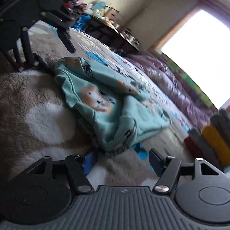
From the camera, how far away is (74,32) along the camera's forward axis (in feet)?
1.990

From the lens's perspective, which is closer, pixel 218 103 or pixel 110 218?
pixel 110 218

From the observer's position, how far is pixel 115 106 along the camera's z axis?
0.236m

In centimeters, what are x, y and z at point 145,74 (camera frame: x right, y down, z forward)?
(33.8, -46.3, 140.9)

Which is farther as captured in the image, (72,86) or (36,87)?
(72,86)

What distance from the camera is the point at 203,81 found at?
1.539 m

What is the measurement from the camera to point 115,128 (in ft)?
0.510

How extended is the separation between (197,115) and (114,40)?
1.891 m

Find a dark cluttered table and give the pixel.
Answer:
[114,35]

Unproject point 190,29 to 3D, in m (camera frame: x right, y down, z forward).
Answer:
(1.187, -1.407, 1.533)

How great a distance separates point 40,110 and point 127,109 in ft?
0.457

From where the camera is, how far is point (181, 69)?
5.270 feet

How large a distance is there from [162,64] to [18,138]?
184.9 centimetres

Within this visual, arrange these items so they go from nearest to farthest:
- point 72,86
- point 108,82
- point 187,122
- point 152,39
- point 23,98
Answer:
point 23,98, point 72,86, point 108,82, point 187,122, point 152,39

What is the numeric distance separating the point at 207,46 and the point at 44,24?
6.882ft

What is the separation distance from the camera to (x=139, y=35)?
1.948 metres

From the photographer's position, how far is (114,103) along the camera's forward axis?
240mm

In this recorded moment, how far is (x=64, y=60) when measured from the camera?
0.214m
